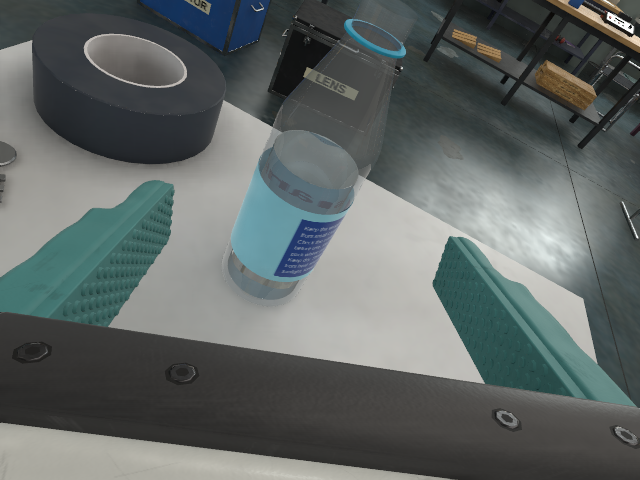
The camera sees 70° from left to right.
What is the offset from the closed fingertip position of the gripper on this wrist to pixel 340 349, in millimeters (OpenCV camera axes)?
(18, 78, 136)

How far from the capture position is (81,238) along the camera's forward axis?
0.118 meters

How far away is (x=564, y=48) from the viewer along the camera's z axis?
236.95 inches

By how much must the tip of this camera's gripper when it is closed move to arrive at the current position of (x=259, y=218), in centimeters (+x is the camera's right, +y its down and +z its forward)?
(-3.2, -1.2, 8.5)

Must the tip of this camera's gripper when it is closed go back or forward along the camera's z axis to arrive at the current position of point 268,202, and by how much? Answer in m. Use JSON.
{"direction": "forward", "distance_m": 0.075}

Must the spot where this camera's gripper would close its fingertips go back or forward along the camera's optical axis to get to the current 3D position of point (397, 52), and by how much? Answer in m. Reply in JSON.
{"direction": "forward", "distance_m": 0.029}

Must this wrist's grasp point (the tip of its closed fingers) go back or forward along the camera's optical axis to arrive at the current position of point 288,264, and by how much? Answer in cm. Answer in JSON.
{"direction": "forward", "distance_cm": 10.1}

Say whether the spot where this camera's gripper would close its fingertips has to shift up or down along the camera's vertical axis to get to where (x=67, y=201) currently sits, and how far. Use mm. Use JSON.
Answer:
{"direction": "up", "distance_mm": 26}

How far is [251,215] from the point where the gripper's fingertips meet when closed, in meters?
0.099

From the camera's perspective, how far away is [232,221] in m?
0.367

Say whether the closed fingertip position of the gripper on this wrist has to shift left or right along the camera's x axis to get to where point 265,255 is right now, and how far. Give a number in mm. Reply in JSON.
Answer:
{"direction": "left", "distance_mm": 30}

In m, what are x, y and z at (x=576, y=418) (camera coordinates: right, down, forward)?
(0.043, 0.030, 0.076)

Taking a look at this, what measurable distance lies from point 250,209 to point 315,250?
4.8cm

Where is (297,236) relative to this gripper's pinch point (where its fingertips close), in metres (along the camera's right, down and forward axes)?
(-0.009, -0.001, 0.084)

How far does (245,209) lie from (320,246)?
0.052 metres

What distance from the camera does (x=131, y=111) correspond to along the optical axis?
1.094 feet

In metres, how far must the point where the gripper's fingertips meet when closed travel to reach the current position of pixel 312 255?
0.104

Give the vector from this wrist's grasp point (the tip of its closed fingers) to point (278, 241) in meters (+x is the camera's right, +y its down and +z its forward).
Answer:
(-0.021, 0.002, 0.087)

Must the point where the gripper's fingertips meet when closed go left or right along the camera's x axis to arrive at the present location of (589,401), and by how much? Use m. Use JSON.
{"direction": "right", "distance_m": 0.052}

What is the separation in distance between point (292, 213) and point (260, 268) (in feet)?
0.171
